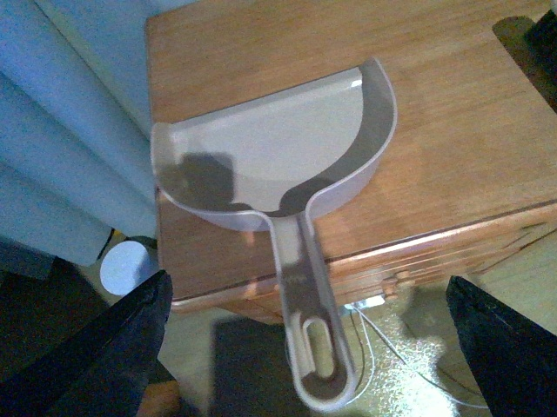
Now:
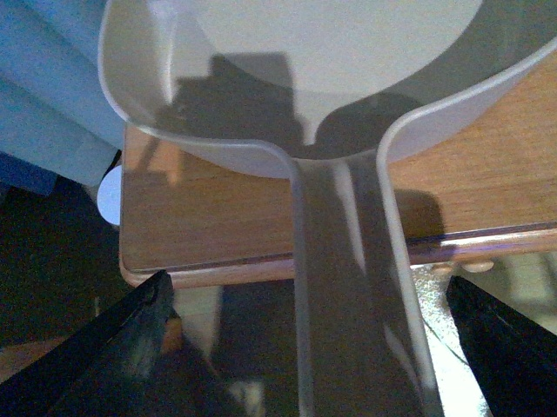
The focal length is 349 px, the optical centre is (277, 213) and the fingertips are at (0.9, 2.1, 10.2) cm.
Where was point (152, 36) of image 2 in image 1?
[173, 152]
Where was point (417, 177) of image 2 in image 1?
[338, 222]
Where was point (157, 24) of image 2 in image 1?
[174, 145]
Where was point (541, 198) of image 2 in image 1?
[401, 226]
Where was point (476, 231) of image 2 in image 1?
[372, 247]
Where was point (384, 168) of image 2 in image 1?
[309, 220]
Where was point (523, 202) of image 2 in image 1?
[392, 229]
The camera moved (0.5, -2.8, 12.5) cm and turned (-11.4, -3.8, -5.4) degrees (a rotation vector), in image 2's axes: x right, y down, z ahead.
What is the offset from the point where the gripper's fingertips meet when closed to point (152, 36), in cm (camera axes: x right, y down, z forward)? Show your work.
Same point in image 1: (173, 152)
Lens distortion: small
Without the rotation = (173, 152) rotated by (11.4, 3.8, 5.4) degrees = (202, 70)
Parallax in x = 202 - 152 = 50 px
Pixels from centre = 202 - 277 = -75 px
Depth = (focal length × move right - pixels from centre × move ahead) / parallax = (349 × 0.5 - (-75) × 12.5) / 50 = (174.5 - (-937.5)) / 50 = 1112 / 50 = 22.2 cm
Right of the camera ≈ -8.1 cm
Down from the camera ≈ -11.4 cm
Offset = (right, down, depth) - fingertips = (-8.1, -11.4, 22.2) - (0.9, 2.1, 10.2) = (-9.0, -13.5, 12.0) cm
Between the fingers? no
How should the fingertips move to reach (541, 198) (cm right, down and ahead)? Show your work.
Same point in image 1: (401, 226)
Lens distortion: small
Without the rotation = (401, 226) rotated by (11.4, 3.8, 5.4) degrees = (431, 169)
Parallax in x = 431 - 541 = -110 px
Pixels from centre = 431 - 277 = 154 px
Depth = (focal length × move right - pixels from centre × move ahead) / parallax = (349 × 0.5 - 154 × 12.5) / (-110) = (174.5 - 1925) / (-110) = -1750.5 / (-110) = 15.9 cm
Right of the camera ≈ 12.2 cm
Down from the camera ≈ -0.7 cm
Offset = (right, down, depth) - fingertips = (12.2, -0.7, 15.9) - (0.9, 2.1, 10.2) = (11.3, -2.8, 5.7) cm
Between the fingers? no
